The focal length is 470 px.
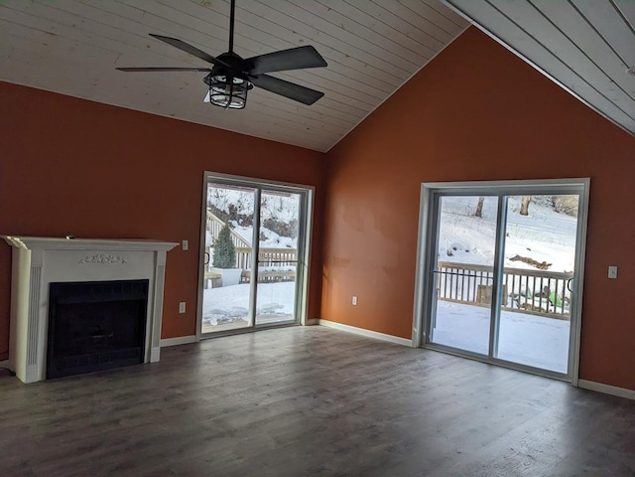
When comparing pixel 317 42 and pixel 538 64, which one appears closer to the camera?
pixel 538 64

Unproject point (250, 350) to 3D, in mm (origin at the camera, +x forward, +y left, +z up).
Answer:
(5105, 722, -1203)

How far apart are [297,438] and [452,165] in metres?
3.53

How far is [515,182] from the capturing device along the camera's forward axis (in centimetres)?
482

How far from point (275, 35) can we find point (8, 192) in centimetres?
265

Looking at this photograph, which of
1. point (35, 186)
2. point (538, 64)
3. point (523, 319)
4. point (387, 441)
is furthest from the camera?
point (523, 319)

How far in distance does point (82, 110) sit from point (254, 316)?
10.0ft

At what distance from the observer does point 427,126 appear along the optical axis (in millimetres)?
5543

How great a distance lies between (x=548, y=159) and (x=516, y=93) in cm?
77

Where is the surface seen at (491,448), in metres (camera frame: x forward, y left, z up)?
(3.01, -1.11, -1.33)

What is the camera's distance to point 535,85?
4.71 meters

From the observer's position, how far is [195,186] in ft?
17.3

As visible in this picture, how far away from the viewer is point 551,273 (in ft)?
15.4

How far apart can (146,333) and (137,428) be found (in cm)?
149

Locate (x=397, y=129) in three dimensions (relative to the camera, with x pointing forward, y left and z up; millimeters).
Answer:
(5809, -980, 1332)

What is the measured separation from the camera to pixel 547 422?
3.48 meters

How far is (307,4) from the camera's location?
13.1 ft

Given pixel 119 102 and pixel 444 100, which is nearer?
pixel 119 102

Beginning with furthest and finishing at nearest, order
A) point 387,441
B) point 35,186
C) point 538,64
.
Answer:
1. point 35,186
2. point 387,441
3. point 538,64

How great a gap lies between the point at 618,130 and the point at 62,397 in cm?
510

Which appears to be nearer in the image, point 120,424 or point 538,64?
point 538,64

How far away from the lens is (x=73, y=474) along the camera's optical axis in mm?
2453

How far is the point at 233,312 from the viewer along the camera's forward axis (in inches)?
230
